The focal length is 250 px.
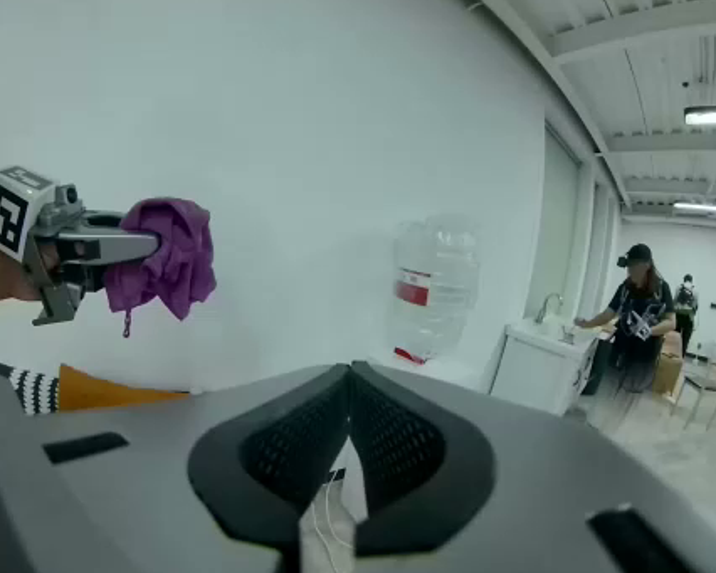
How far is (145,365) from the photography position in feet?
2.21

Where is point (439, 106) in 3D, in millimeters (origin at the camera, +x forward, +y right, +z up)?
(949, 383, 812)

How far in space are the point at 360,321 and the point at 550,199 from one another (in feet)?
6.99

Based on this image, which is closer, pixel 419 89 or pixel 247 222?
pixel 247 222

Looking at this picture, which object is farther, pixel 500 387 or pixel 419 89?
pixel 500 387

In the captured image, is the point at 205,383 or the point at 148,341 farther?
the point at 205,383

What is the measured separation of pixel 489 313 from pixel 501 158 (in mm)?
929

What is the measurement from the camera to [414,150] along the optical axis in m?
0.94

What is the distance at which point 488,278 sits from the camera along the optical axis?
1.38m

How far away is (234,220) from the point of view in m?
0.71

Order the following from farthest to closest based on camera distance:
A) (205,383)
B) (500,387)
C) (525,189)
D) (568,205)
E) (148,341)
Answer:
(568,205) → (500,387) → (525,189) → (205,383) → (148,341)

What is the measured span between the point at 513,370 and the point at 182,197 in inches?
81.63

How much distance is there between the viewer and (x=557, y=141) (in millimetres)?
1806

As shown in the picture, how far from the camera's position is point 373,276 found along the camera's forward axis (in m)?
0.99

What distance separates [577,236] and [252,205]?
332.7 centimetres

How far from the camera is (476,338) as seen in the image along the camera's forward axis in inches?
57.19

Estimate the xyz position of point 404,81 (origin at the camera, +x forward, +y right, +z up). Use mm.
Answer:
(839, 199, 850)

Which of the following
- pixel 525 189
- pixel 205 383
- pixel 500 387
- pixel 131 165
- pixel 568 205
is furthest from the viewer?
pixel 568 205

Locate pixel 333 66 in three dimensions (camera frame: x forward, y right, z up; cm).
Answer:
(70.1, -9.0, 78.6)

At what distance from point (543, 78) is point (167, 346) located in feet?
9.29

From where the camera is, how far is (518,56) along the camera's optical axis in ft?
3.78

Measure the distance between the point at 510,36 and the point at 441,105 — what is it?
1115 millimetres

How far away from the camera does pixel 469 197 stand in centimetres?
115.8
